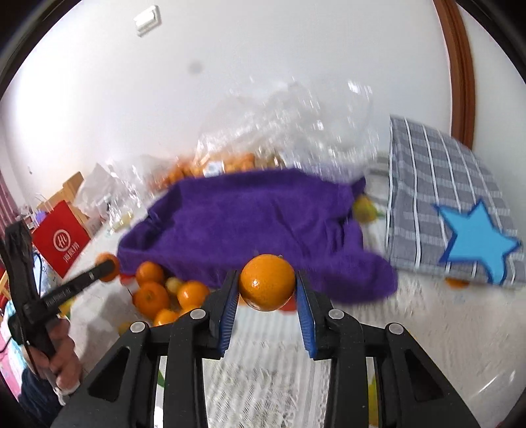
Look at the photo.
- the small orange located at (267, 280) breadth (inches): 1.2
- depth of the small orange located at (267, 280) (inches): 4.0
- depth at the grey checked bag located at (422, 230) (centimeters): 18.8
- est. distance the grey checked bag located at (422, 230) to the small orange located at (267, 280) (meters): 0.205
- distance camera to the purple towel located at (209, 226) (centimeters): 30.7
